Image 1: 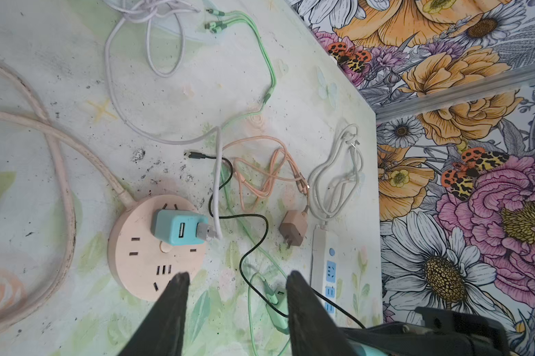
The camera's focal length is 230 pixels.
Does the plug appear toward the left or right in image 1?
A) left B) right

A) left

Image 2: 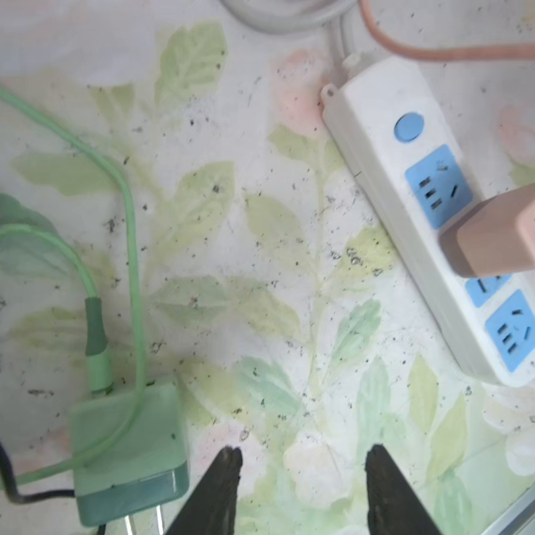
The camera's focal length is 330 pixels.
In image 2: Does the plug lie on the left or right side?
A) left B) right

B) right

